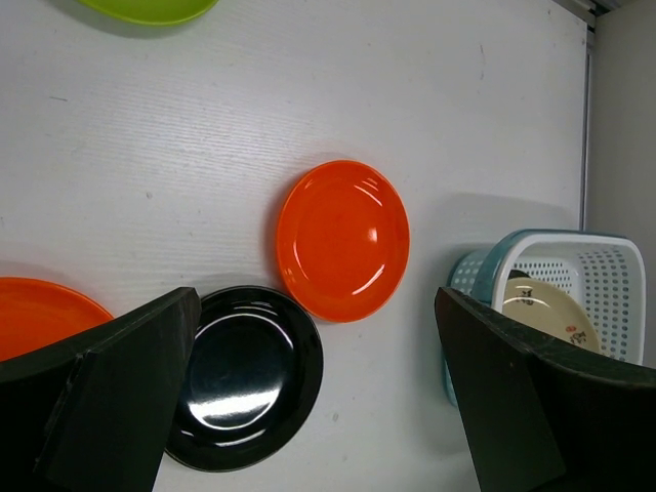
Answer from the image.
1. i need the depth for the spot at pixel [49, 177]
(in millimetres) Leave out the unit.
263
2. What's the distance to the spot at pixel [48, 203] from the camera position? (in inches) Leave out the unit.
10.3
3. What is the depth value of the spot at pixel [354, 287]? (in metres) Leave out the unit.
0.394
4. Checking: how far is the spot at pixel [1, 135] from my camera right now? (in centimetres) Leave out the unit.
24.9
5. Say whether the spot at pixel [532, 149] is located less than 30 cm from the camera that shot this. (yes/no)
no
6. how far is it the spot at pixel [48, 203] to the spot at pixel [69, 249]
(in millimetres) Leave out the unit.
33
